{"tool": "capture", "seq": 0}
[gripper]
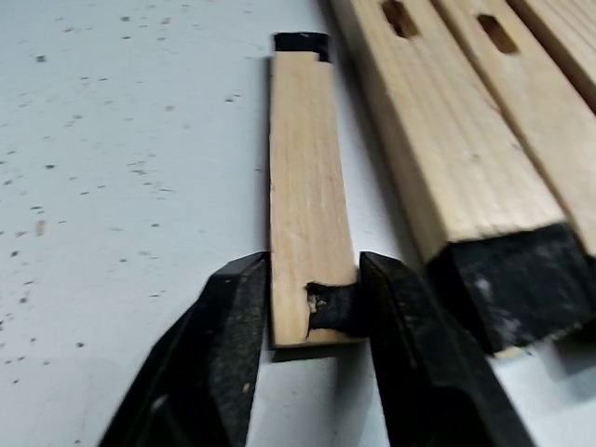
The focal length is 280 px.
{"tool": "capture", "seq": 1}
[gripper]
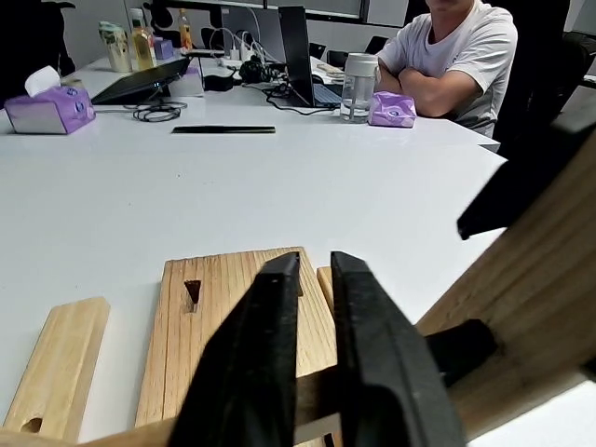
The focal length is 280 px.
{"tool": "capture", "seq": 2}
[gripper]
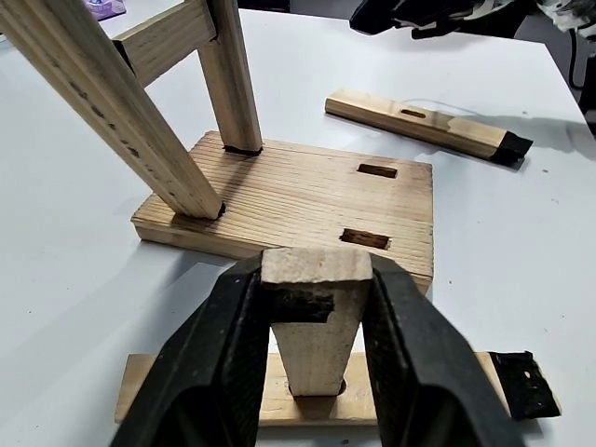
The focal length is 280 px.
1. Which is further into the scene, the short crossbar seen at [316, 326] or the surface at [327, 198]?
the surface at [327, 198]
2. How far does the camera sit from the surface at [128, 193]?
about 262 mm
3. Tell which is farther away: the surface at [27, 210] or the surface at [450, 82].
the surface at [450, 82]
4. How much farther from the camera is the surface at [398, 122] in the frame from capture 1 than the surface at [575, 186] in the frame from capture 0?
665 mm
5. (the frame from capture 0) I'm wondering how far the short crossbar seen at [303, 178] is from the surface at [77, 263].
about 85 mm
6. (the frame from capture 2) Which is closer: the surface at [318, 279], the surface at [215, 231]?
the surface at [318, 279]
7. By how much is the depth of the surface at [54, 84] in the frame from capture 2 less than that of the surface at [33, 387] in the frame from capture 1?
38 mm
